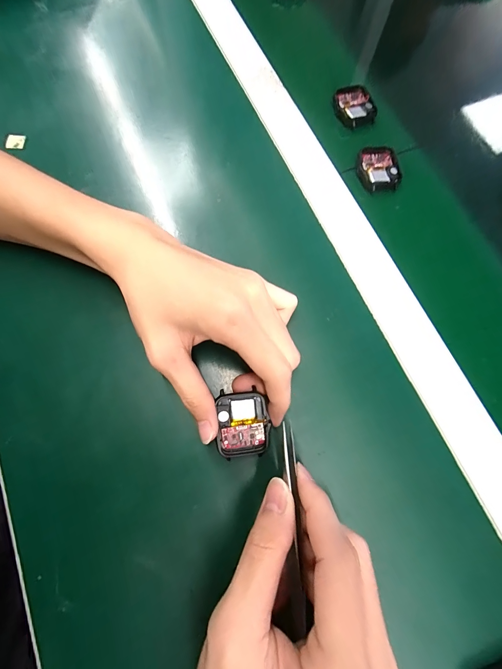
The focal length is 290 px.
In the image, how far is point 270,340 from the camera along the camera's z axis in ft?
0.576

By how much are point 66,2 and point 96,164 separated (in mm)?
236

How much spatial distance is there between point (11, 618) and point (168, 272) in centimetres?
37.0

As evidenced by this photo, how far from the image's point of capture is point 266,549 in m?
0.145

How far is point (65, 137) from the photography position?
0.289 metres

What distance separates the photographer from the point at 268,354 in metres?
0.174

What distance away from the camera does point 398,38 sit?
90.8cm

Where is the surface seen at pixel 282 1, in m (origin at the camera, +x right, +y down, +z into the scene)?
(0.038, -0.412, 0.360)

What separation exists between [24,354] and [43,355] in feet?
0.044

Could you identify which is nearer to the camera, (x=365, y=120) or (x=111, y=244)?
(x=111, y=244)

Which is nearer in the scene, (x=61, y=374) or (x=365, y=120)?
(x=61, y=374)

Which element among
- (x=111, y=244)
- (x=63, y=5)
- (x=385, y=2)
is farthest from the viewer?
(x=385, y=2)

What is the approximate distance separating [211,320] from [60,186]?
16.5cm

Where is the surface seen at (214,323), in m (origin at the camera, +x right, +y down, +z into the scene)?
(-0.021, -0.006, 0.167)

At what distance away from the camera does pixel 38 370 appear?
219 mm

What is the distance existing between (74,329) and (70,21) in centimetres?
37.5

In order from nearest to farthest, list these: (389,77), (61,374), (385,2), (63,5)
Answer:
(61,374), (63,5), (385,2), (389,77)

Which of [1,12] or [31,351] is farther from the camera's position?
[1,12]

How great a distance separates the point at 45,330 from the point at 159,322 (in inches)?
4.44

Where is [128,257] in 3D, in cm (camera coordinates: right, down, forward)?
(-8.2, -5.2, 19.5)

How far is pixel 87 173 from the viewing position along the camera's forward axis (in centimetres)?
27.3

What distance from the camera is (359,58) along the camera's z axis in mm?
697

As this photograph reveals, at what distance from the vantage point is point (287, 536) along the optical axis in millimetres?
150
